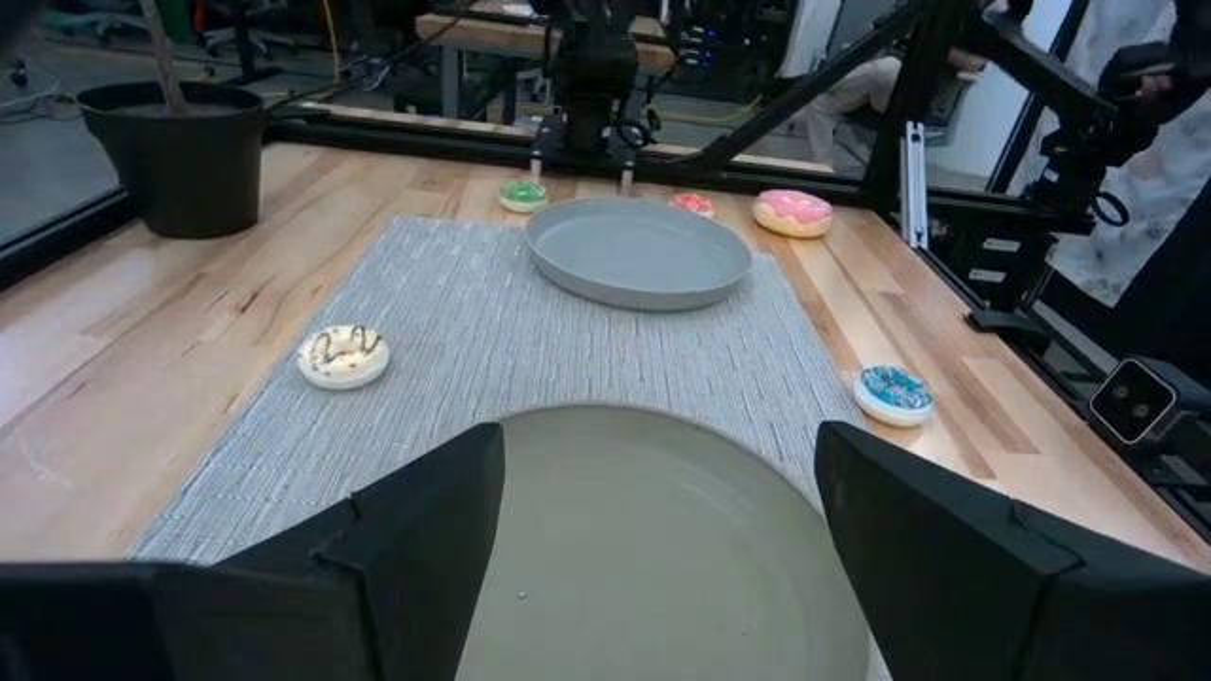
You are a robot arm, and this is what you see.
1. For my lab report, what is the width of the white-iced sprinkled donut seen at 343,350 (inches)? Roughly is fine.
It measures about 2 in.
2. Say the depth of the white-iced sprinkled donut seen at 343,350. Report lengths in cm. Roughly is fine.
Maybe 35 cm.
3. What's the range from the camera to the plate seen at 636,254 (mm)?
Roughly 553 mm.
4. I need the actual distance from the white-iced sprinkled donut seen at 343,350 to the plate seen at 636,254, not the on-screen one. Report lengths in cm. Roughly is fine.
Around 28 cm, point to point.
